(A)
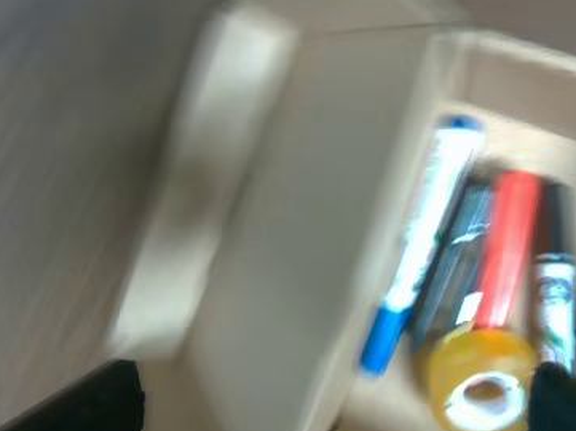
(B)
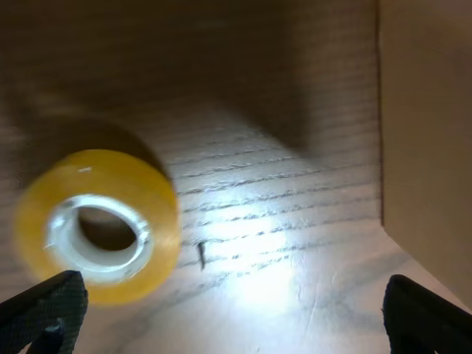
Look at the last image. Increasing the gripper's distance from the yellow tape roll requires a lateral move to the right.
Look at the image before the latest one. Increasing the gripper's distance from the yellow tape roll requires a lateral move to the left.
